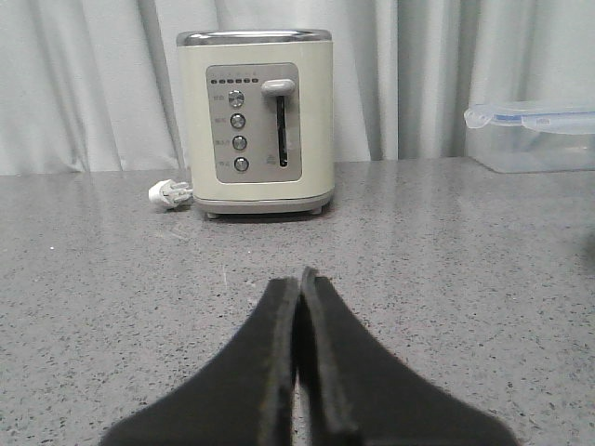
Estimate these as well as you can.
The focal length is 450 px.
Compute the depth of the spot at (x=138, y=203) in camera coordinates.
A. 1.130 metres B. 0.256 metres C. 0.538 metres D. 2.371 metres

C. 0.538 metres

What's the camera depth reading for the spot at (x=345, y=74)?
A. 0.658 metres B. 2.041 metres C. 1.159 metres D. 0.373 metres

A. 0.658 metres

What is the distance between the camera and the spot at (x=133, y=272)?
A. 0.368 metres B. 0.812 metres C. 0.546 metres

A. 0.368 metres

Quick one: depth of the spot at (x=523, y=46)?
A. 0.672 metres B. 0.944 metres C. 0.478 metres D. 0.340 metres

A. 0.672 metres

